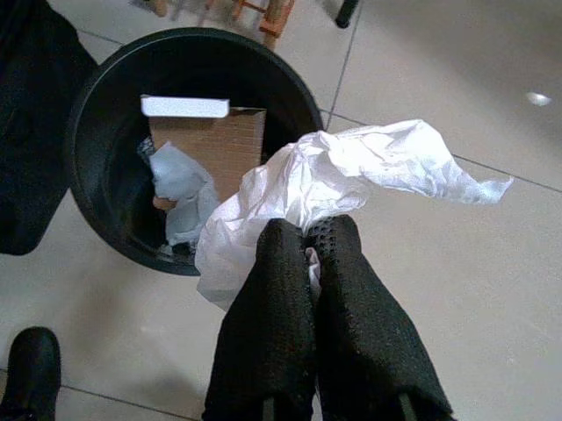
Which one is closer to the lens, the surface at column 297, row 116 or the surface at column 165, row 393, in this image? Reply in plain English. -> The surface at column 297, row 116 is closest.
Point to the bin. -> column 104, row 104
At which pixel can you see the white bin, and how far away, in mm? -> I can't tell, because I don't see any white bin.
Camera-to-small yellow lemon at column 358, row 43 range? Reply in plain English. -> I don't see a small yellow lemon.
